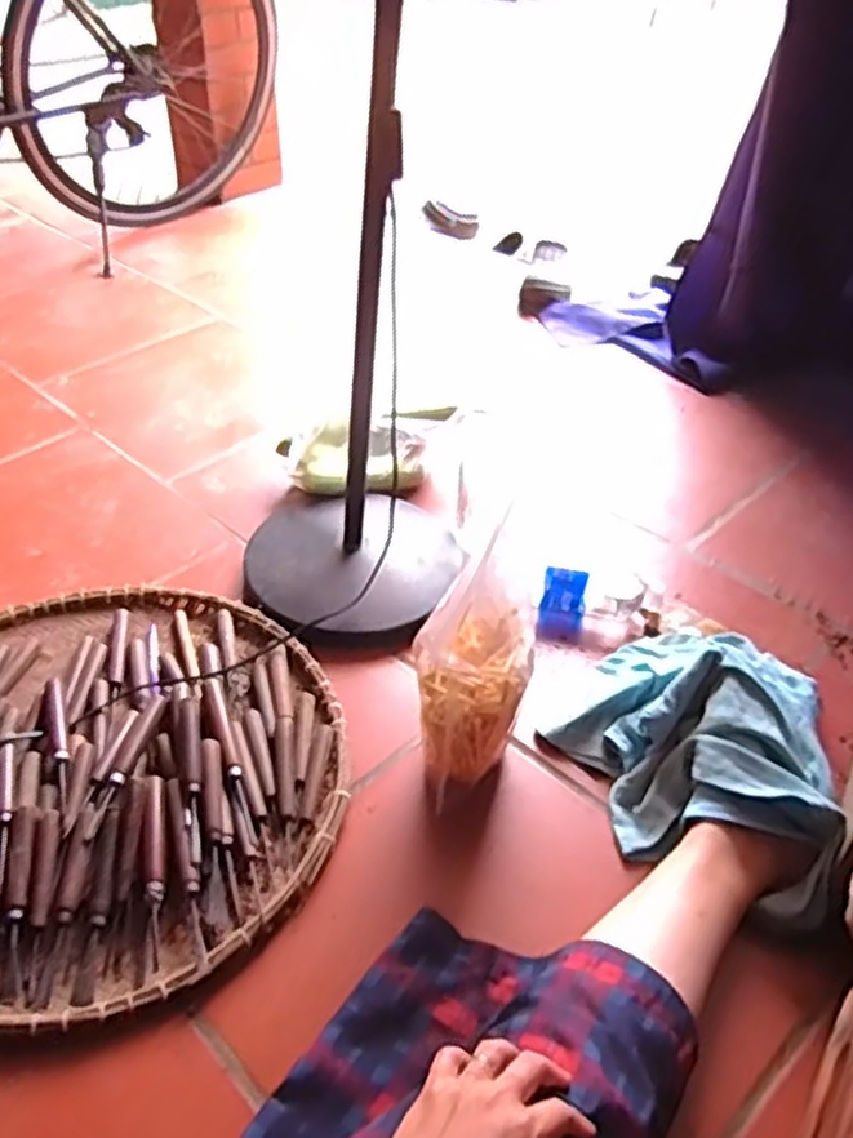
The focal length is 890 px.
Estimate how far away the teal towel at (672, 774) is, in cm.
85.8
